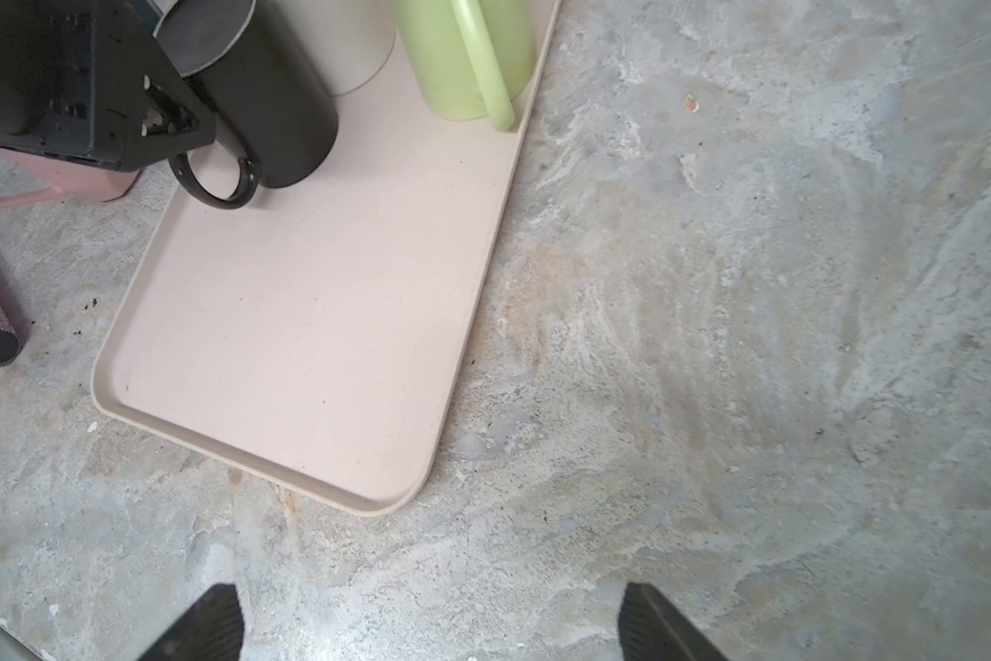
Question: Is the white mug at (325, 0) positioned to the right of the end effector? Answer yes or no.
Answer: no

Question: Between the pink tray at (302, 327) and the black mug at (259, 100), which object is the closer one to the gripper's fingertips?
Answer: the pink tray

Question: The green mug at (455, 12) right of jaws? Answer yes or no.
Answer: yes

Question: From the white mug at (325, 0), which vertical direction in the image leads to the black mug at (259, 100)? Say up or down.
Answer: down

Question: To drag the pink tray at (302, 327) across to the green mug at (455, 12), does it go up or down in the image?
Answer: up

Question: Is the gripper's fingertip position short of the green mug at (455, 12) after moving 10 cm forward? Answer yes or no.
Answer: yes

